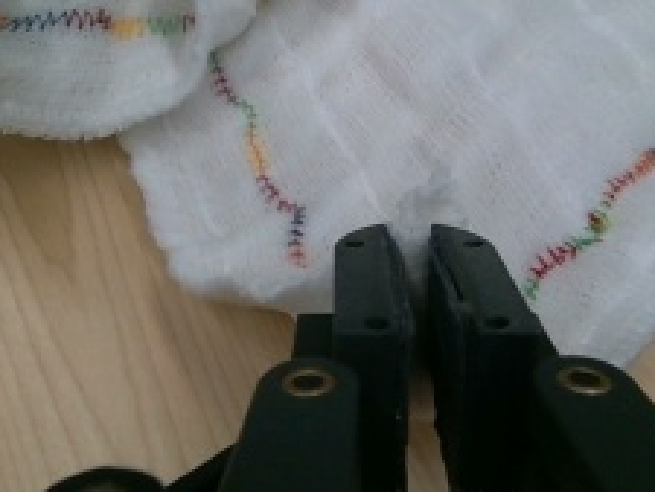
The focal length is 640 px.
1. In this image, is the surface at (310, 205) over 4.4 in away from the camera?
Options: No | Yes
Yes
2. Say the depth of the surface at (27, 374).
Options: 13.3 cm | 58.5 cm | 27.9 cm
13.3 cm
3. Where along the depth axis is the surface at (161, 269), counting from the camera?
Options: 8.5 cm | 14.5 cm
14.5 cm
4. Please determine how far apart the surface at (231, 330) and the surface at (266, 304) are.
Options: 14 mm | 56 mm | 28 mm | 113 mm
14 mm
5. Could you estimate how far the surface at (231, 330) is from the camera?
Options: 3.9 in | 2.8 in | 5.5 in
5.5 in
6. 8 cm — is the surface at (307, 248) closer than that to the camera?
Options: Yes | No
No
